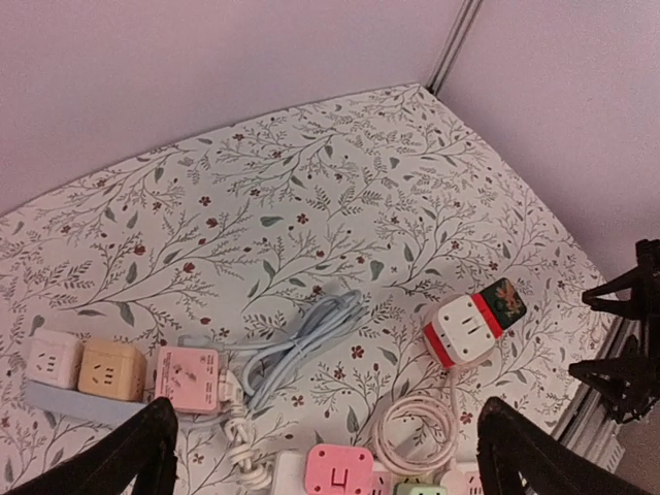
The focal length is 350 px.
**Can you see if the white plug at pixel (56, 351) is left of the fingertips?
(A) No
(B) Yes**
(B) Yes

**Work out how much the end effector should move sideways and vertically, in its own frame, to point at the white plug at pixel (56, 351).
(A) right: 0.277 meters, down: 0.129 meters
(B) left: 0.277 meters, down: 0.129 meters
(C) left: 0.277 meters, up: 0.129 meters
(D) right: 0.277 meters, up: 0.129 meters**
(B) left: 0.277 meters, down: 0.129 meters

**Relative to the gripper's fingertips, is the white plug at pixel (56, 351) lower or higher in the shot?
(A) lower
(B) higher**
(B) higher

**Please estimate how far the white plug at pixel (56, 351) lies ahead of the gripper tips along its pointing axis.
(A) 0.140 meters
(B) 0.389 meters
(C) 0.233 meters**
(A) 0.140 meters

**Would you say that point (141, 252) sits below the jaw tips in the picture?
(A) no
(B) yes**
(A) no

